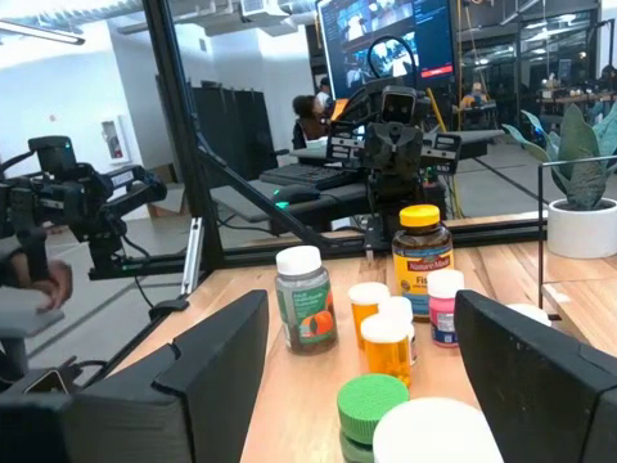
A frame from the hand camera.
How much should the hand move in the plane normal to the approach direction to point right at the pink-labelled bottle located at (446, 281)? 11.2 cm to the right and 14.4 cm down
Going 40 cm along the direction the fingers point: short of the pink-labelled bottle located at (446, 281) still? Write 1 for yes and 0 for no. 0
